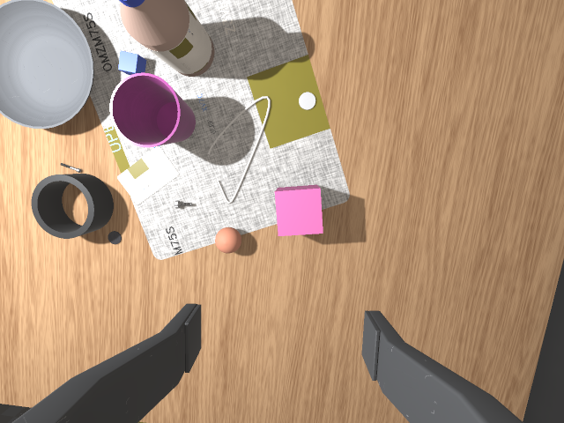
What horizontal-and-vertical displacement aligns the gripper with the bottle? Answer in centimetres. No need to be exact.
12 left, 23 up
Aligning with the block at (x=299, y=210). Lateral correction? Vertical correction? Answer in centimetres. No need to be exact.
2 right, 3 up
Lateral shift needed to align the end effector with point (x=201, y=226)? Answer in centimetres. No need to be exact.
13 left
Which way should you move, and how far in each direction, so you point directly at the card? Answer in centimetres. No need to be exact.
21 left, 7 up
Up or down in my own frame, to aim at the coin at (x=307, y=100)?
up
Estimate the vertical offset, in the tool frame, from the end-effector axis to the bolt at (x=180, y=204). Answer in centimetres. No need to be exact.
3 up
Verify: TCP axis passes within 5 centimeters of the ball. Yes or no?
no
